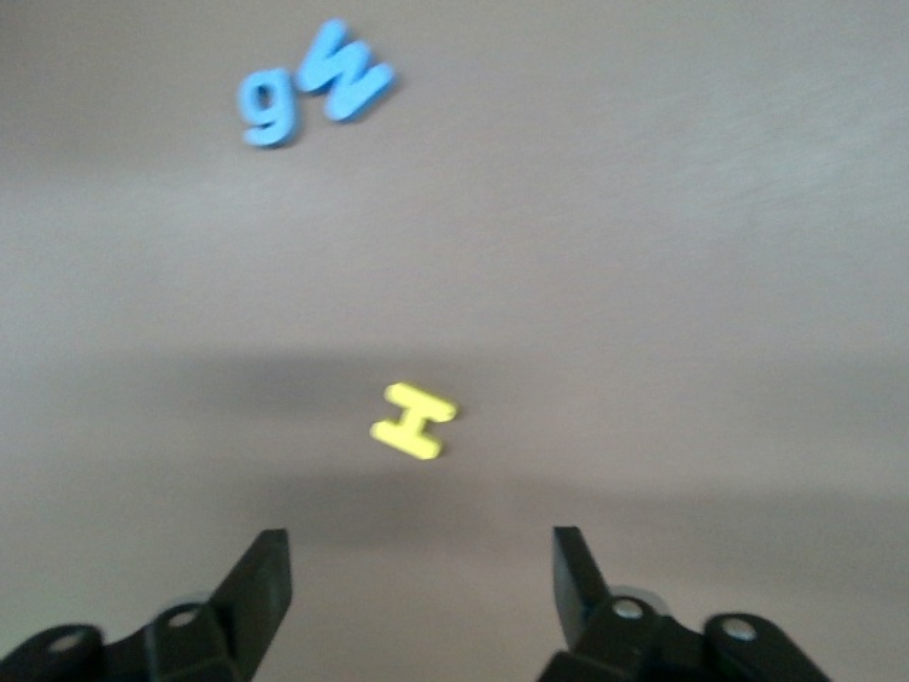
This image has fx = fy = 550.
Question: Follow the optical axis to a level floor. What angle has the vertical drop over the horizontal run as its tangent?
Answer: 77 degrees

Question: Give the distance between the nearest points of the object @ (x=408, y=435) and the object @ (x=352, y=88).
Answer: 121 mm

